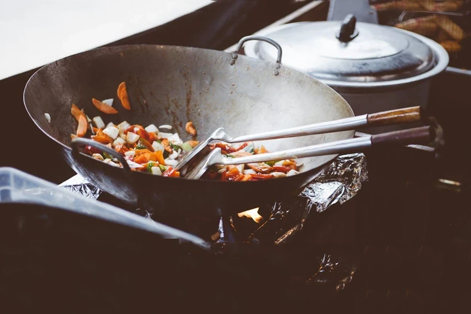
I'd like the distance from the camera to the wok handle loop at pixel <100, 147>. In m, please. roughly 0.740 m
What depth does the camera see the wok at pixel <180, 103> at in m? roughly 1.129 m
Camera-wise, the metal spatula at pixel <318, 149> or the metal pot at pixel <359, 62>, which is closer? the metal spatula
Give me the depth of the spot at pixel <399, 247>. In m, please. roughly 1.186 m
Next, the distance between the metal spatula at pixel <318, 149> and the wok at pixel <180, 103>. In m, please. roughly 0.408 m
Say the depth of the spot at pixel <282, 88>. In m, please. roughly 1.056 m
